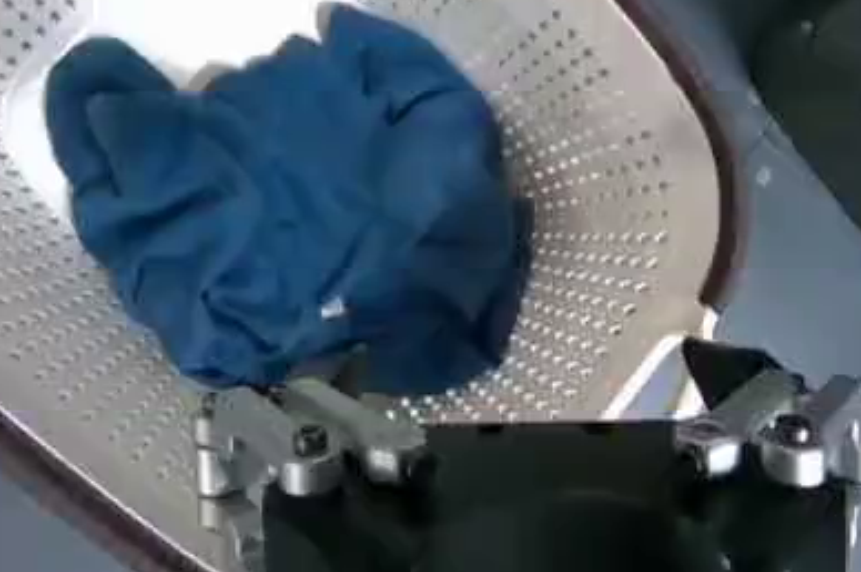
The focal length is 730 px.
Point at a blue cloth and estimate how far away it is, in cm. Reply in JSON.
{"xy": [289, 207], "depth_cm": 36.1}
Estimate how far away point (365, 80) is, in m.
0.386
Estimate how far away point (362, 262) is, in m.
0.364
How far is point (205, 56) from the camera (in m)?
0.381
